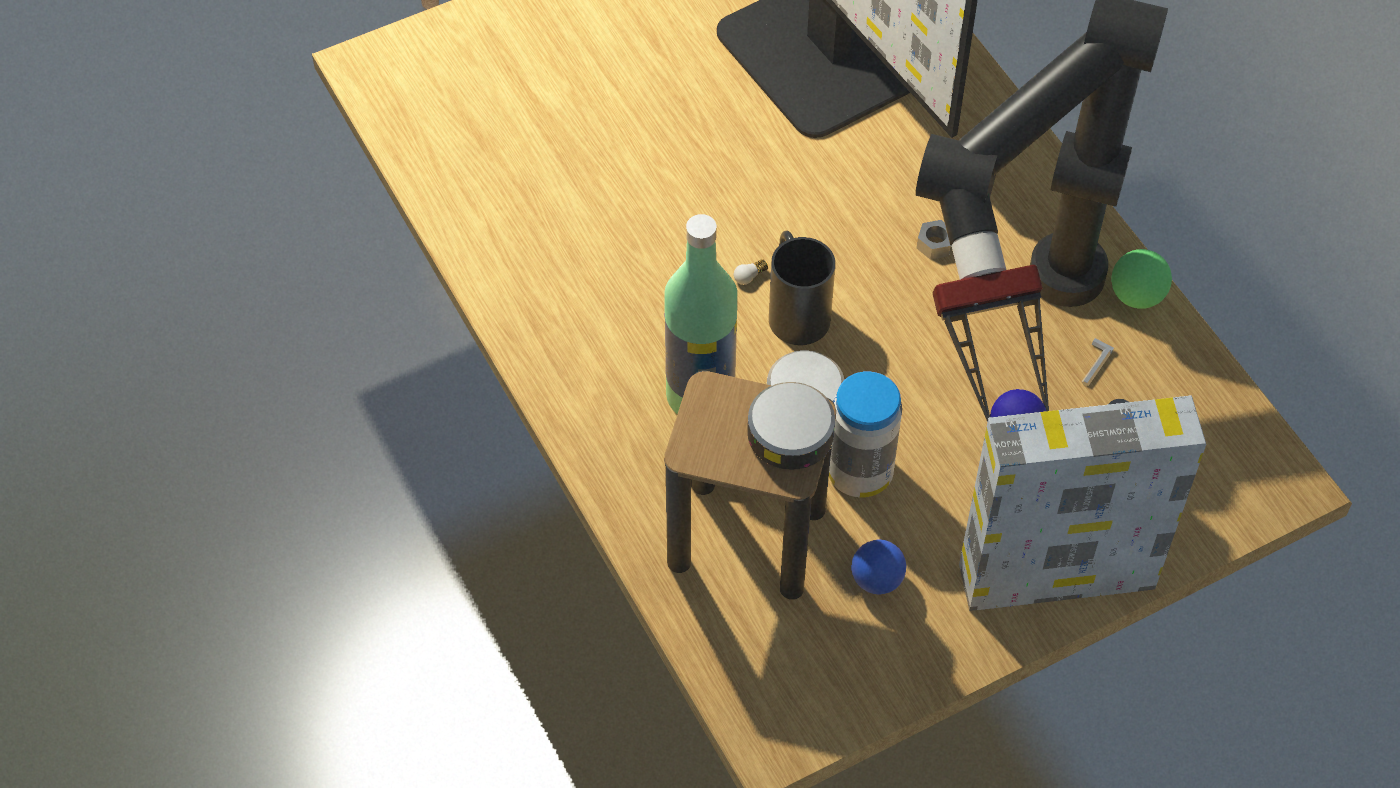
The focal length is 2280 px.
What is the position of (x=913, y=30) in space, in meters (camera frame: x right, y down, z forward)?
(0.236, -0.402, 2.523)

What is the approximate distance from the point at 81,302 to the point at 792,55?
1.21m

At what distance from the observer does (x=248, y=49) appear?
363.7 centimetres

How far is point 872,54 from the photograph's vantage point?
2.78 metres

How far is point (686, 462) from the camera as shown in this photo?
87.85 inches

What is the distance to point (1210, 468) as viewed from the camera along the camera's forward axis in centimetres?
246.7

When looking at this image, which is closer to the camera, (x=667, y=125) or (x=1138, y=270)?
(x=1138, y=270)

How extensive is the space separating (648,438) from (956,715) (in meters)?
0.75

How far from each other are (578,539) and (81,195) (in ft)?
3.21

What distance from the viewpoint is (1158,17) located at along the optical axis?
228.6 cm

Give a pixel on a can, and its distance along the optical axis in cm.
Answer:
(791,425), 221.4 cm

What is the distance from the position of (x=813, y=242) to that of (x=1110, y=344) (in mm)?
357

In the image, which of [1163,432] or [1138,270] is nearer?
[1163,432]

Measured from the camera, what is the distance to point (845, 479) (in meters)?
2.42

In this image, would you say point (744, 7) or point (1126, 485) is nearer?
point (1126, 485)

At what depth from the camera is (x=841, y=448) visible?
7.798 feet

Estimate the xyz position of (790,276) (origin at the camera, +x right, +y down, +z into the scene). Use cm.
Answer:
(10.1, -13.2, 255.5)

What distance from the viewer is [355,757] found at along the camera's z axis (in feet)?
9.73

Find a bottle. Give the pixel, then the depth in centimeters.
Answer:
(699, 313), 233.6 centimeters
